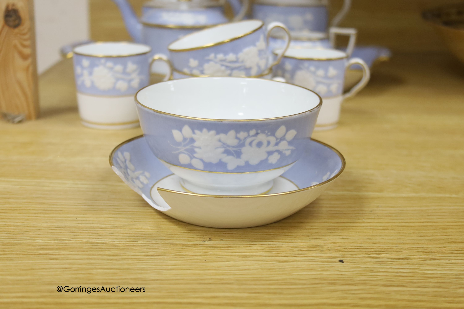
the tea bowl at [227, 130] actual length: 10 centimeters
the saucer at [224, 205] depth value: 37 centimeters
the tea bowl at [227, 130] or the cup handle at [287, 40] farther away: the cup handle
